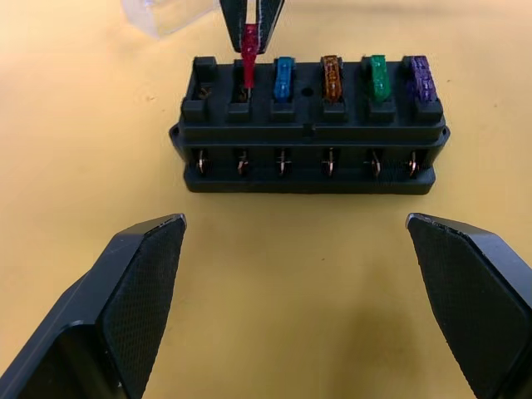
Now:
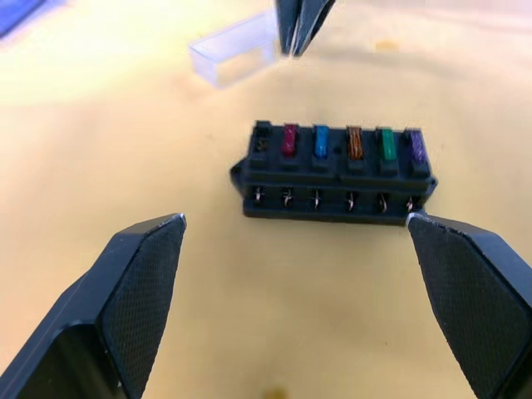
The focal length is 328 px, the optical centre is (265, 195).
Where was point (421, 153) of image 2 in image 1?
[428, 87]
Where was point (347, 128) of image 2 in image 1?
[322, 59]
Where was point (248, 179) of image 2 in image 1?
[185, 140]
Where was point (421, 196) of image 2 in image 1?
[430, 149]
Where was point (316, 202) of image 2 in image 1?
[281, 166]
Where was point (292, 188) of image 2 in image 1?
[247, 148]
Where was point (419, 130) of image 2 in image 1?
[423, 56]
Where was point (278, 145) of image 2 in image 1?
[224, 89]
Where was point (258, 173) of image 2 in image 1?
[197, 129]
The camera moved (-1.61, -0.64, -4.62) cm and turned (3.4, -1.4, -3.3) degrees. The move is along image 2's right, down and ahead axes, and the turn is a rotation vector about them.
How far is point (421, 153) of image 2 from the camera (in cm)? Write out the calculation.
In image 1: (428, 87)
Lens distortion: small
Without the rotation = (428, 87) rotated by (-3.4, 1.4, 3.3) degrees = (441, 117)
Parallax in y = 117 - 153 = -36 px
Pixels from centre = 117 - 195 = -78 px
Depth = (focal length * move down - pixels from centre * move ahead) / parallax = (328 * (-0.64) - (-78) * (-4.62)) / (-36) = (-209.92 - 360.36) / (-36) = -570.28 / (-36) = 15.8 cm
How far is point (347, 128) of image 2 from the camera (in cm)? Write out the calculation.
In image 1: (322, 59)
Lens distortion: small
Without the rotation = (322, 59) rotated by (-3.4, 1.4, 3.3) degrees = (336, 84)
Parallax in y = 84 - 128 = -44 px
Pixels from centre = 84 - 195 = -111 px
Depth = (focal length * move down - pixels from centre * move ahead) / parallax = (328 * (-0.64) - (-111) * (-4.62)) / (-44) = (-209.92 - 512.82) / (-44) = -722.74 / (-44) = 16.4 cm
